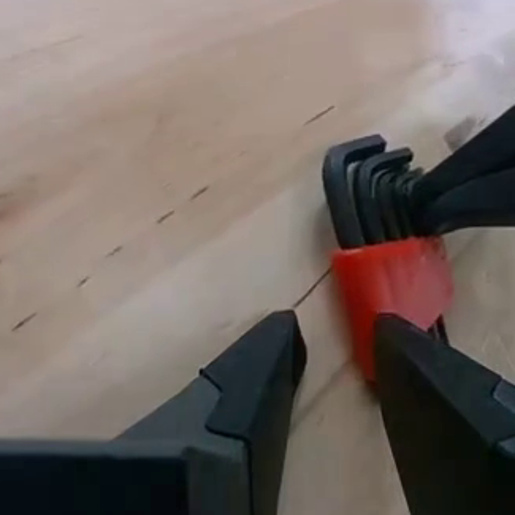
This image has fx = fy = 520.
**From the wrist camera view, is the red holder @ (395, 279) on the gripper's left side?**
No

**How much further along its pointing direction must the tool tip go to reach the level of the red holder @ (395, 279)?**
0.011 m

